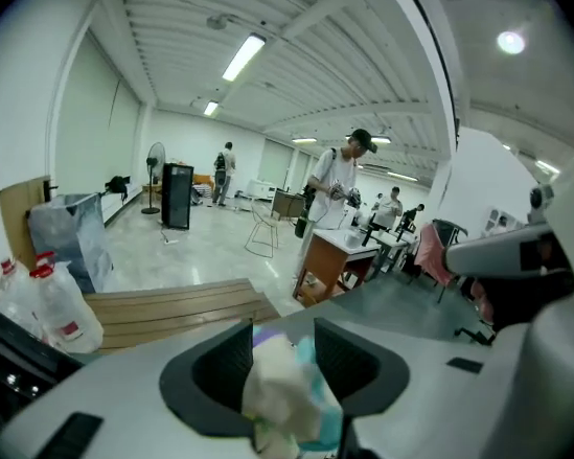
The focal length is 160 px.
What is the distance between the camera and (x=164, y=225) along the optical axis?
2.468 metres

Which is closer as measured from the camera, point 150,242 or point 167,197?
point 150,242

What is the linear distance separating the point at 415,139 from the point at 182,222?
5.232 m

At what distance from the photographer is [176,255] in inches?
68.74

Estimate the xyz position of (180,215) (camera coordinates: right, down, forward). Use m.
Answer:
(-1.801, -0.252, 2.391)

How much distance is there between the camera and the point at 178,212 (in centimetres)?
235.9

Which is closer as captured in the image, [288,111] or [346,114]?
[346,114]

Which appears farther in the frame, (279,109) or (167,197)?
(279,109)

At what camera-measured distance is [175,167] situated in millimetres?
2111

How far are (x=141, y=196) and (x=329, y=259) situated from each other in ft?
17.569

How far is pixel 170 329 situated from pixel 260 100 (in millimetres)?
4750

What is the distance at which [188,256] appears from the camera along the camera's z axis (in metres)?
1.805

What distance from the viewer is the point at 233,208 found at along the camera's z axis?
4577 mm

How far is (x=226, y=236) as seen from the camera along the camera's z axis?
8.686ft

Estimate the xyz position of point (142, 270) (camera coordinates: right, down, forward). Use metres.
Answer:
(-1.552, 0.414, 1.314)

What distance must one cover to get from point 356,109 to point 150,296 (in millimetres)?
4176

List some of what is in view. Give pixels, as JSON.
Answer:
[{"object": "clothes", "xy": [278, 397]}]

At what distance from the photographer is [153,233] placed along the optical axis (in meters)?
2.088
